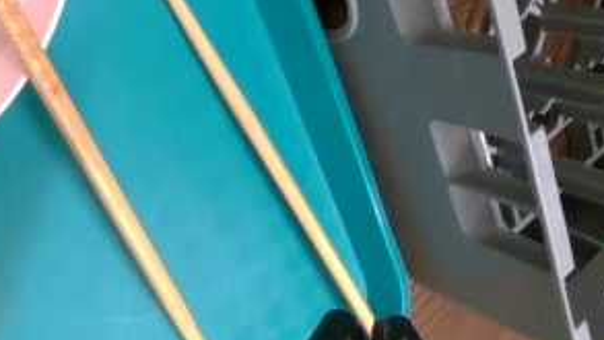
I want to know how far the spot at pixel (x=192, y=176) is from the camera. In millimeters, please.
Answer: ~268 millimeters
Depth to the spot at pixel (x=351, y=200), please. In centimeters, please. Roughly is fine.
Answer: ~31 centimeters
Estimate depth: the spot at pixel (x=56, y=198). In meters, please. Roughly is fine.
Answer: ~0.24 meters
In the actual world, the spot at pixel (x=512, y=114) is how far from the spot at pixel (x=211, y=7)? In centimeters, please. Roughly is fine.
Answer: ~12 centimeters
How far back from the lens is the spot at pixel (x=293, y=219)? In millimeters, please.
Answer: ~299 millimeters
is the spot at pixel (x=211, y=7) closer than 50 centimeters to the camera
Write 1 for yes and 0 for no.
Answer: 1
